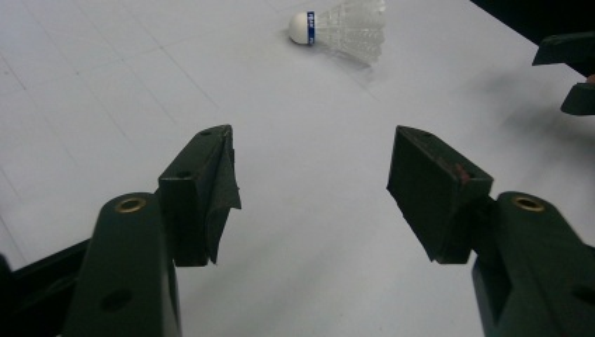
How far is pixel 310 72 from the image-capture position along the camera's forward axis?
10.25 inches

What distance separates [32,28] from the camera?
214 mm

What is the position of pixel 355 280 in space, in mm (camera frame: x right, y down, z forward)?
(33, 64, 176)

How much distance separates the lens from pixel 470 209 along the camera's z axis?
79 mm

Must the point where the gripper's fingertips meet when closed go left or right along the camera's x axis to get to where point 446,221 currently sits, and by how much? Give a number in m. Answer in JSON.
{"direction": "right", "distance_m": 0.035}

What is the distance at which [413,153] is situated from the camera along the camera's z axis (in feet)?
0.313

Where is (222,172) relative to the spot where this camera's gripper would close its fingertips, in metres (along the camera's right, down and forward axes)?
(-0.028, 0.006, -0.012)

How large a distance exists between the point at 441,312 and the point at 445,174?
13.5 centimetres

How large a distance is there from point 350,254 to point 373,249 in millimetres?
17

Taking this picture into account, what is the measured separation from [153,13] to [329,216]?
0.721 ft

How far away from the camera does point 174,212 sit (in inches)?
3.07

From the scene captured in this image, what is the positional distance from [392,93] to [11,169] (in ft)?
0.886

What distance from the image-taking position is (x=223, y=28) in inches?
10.34

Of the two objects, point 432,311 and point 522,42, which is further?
point 522,42

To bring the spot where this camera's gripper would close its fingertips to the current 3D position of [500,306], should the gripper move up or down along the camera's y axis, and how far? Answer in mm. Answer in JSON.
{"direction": "down", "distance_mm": 34}

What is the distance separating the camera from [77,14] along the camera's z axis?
0.231 meters

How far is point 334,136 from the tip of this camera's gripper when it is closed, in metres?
0.125

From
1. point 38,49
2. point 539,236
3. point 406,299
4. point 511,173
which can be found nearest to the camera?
point 539,236

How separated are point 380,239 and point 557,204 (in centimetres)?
17.1

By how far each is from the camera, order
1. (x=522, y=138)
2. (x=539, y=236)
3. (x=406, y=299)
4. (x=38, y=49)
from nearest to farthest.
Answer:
(x=539, y=236) < (x=406, y=299) < (x=38, y=49) < (x=522, y=138)

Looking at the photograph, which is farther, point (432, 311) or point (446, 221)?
point (432, 311)

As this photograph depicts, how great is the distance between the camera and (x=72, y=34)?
0.219 meters

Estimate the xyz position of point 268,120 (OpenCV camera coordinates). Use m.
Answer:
(-0.021, -0.036, 0.222)

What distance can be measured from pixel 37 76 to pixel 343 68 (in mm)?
225

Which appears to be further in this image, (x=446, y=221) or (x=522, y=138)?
(x=522, y=138)

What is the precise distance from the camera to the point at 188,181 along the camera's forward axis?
75 mm

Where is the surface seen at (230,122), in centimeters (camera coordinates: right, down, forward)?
(-4.7, -3.2, 21.3)
